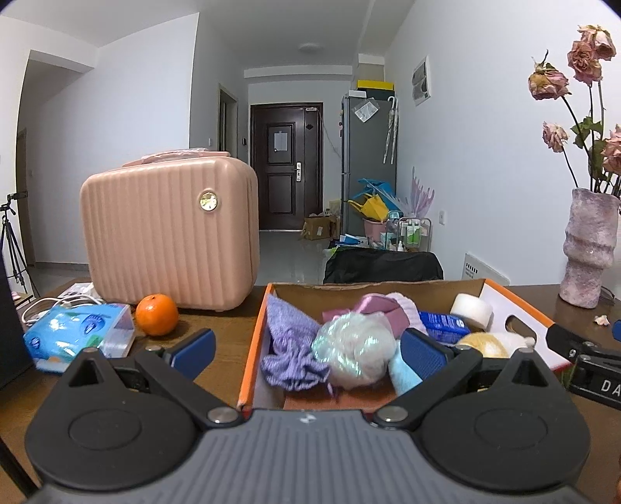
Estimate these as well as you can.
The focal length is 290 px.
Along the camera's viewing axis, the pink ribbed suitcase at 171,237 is 38.8 cm out.
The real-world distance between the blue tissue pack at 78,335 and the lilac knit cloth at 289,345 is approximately 25.3 cm.
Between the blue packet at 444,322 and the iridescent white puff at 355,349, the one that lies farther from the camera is the blue packet.
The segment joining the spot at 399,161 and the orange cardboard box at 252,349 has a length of 282.8 cm.
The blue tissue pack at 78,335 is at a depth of 25.0 cm.
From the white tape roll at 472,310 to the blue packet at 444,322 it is 4.2 cm.
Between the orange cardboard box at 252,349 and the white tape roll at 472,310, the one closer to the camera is the orange cardboard box.
